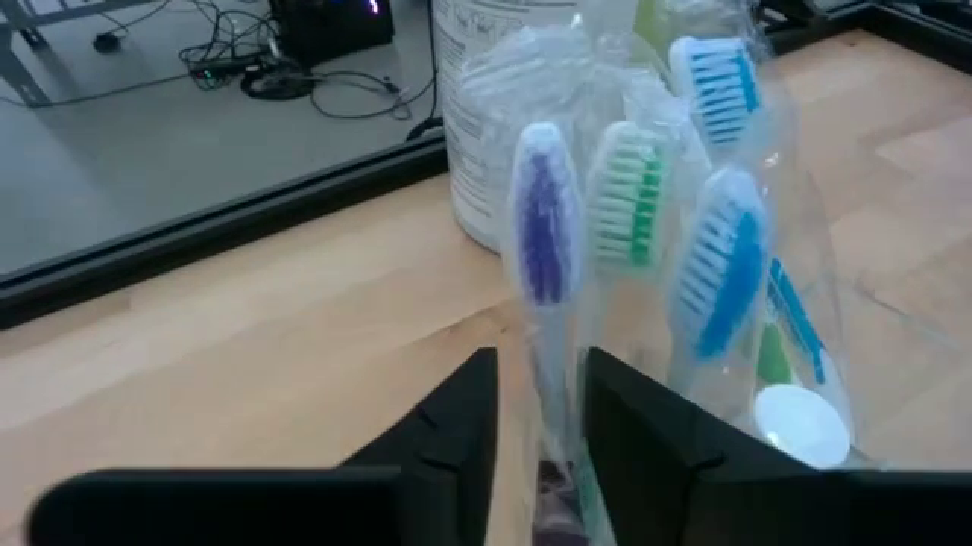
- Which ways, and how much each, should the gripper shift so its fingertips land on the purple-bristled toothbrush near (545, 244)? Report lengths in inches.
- Right 0.0 inches / up 1.1 inches / back 0.2 inches.
